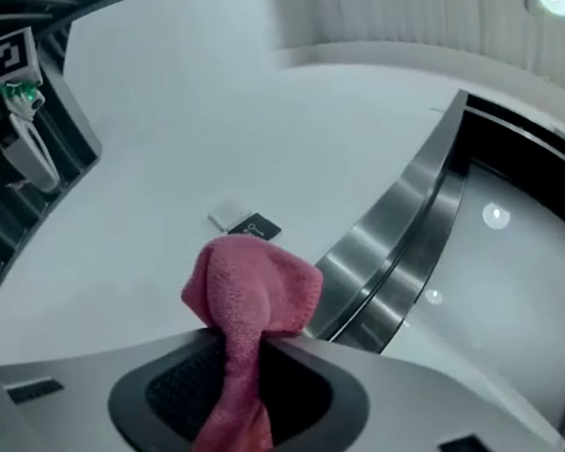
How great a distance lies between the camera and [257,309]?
10.0 cm

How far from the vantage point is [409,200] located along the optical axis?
1.172 ft

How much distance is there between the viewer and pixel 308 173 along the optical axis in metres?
0.51

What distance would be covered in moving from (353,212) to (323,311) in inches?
8.83

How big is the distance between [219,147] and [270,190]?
1.189 feet

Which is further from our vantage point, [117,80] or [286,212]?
[117,80]

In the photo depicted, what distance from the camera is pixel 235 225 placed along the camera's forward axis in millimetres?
414

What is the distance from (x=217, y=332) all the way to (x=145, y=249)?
42.8 cm

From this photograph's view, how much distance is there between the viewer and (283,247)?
36.5 cm

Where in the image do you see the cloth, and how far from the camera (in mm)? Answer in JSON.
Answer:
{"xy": [247, 292], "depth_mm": 101}

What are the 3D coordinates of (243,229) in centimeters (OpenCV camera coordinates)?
(-8.0, 0.7, 40.3)

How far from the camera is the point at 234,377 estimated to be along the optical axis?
0.292 ft

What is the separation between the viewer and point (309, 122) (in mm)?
729

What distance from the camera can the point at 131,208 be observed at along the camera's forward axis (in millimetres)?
527

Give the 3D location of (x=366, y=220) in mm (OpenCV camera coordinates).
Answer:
(146, -10, 339)

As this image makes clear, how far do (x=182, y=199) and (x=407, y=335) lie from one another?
2.208 ft

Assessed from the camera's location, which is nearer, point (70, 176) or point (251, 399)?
point (251, 399)

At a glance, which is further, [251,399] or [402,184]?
[402,184]
